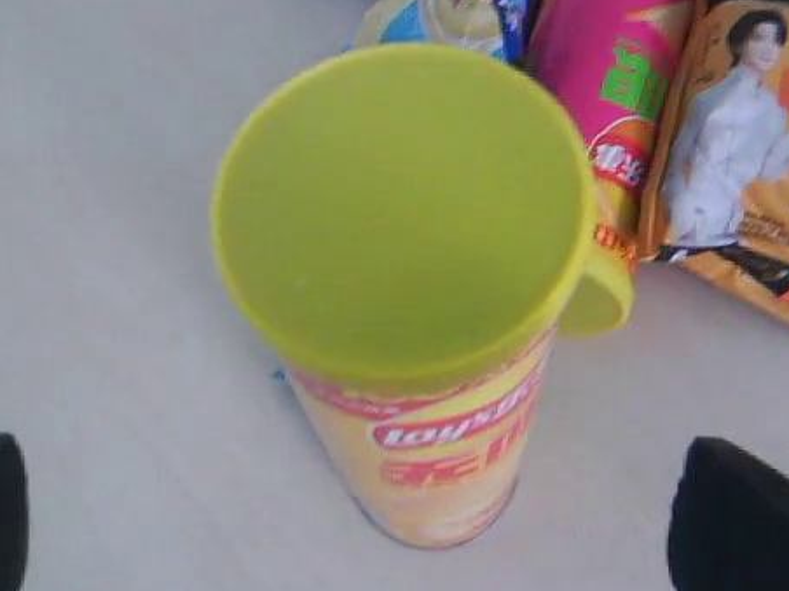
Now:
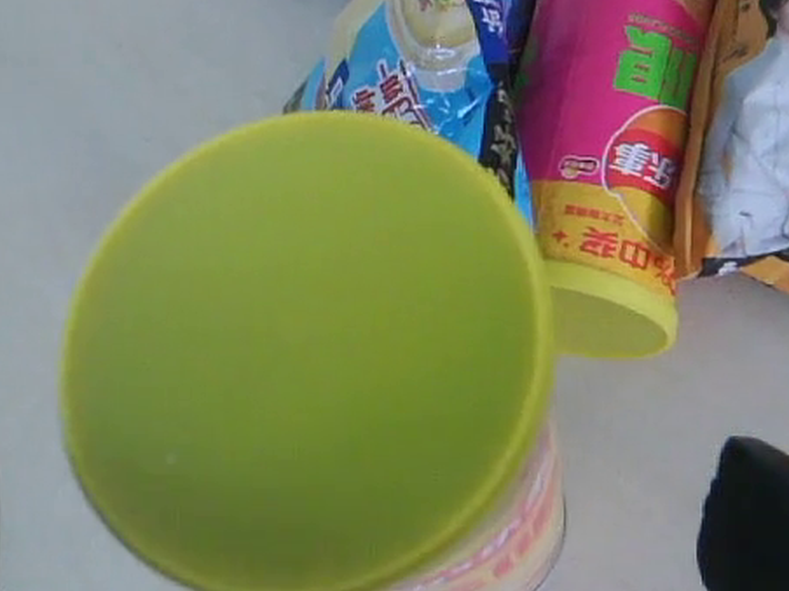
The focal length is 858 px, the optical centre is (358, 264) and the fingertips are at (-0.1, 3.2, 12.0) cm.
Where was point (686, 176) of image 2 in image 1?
[653, 177]
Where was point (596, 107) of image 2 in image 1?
[584, 111]
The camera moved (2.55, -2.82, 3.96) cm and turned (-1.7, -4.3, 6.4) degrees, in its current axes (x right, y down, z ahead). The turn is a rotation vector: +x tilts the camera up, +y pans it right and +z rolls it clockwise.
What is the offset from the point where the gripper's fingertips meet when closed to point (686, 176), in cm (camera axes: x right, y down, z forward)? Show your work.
Same point in image 1: (653, 177)
Lens distortion: small
Without the rotation = (653, 177) rotated by (1.7, 4.3, -6.4) degrees = (715, 111)
Disparity in y = 111 - 176 = -65 px
Pixels from centre = 111 - 264 = -153 px
Depth = (focal length × move down - pixels from centre × move ahead) / disparity = (858 × (-2.82) - (-153) × 3.96) / (-65) = (-2419.56 - (-605.88)) / (-65) = -1813.68 / (-65) = 27.9 cm
Right of the camera = (x - centre x) × depth / focal length = (686 - 358) × 27.9 / 858 = 10.7 cm
Down from the camera = (y - centre y) × depth / focal length = (176 - 264) × 27.9 / 858 = -2.9 cm
Offset = (right, down, depth) - fingertips = (10.7, -2.9, 27.9) - (-0.1, 3.2, 12.0) = (10.8, -6.1, 15.9) cm
Is that point where the fingertips would close? no
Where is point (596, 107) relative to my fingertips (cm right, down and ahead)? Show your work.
Same point in image 1: (584, 111)
Lens distortion: small
Without the rotation = (584, 111) rotated by (1.7, 4.3, -6.4) degrees = (635, 52)
Disparity in y = 52 - 107 = -55 px
Pixels from centre = 52 - 264 = -212 px
Depth = (focal length × move down - pixels from centre × move ahead) / disparity = (858 × (-2.82) - (-212) × 3.96) / (-55) = (-2419.56 - (-839.52)) / (-55) = -1580.04 / (-55) = 28.7 cm
Right of the camera = (x - centre x) × depth / focal length = (596 - 358) × 28.7 / 858 = 8.0 cm
Down from the camera = (y - centre y) × depth / focal length = (107 - 264) × 28.7 / 858 = -5.3 cm
Offset = (right, down, depth) - fingertips = (8.0, -5.3, 28.7) - (-0.1, 3.2, 12.0) = (8.1, -8.5, 16.7) cm
Is that point where the fingertips would close? no
